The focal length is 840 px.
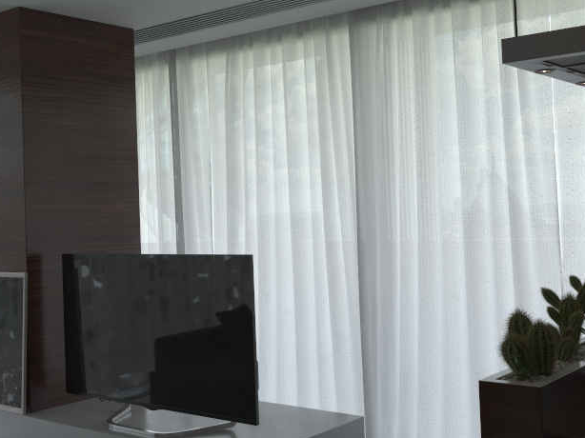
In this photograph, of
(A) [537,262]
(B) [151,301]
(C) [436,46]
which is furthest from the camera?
(C) [436,46]

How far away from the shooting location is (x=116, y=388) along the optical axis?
13.1 ft

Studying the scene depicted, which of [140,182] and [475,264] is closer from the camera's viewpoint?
[475,264]

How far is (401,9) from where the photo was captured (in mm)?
4534

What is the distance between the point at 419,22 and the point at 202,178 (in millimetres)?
1793

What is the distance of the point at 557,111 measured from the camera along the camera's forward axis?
4.07 m

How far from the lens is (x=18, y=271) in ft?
13.7

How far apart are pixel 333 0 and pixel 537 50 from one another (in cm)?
248

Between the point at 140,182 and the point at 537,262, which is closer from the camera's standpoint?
the point at 537,262

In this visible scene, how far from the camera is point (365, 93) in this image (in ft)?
15.3

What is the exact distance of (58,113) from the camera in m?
4.32

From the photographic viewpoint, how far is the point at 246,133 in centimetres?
521

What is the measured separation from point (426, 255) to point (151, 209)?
210 cm

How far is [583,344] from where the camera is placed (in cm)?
287

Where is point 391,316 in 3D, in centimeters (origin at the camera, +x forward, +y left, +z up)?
(462, -53, -53)

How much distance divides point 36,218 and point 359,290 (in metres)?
1.80

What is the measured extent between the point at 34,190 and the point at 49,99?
49 cm

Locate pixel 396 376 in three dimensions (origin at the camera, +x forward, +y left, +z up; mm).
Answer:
(4644, -559, -850)

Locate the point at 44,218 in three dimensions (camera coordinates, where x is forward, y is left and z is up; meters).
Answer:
(4.23, 1.27, 0.00)

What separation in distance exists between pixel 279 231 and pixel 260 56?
3.52 ft

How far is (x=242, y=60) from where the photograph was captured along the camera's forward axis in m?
5.21

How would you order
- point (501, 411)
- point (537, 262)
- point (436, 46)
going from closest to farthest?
point (501, 411) → point (537, 262) → point (436, 46)

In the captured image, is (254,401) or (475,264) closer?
(254,401)
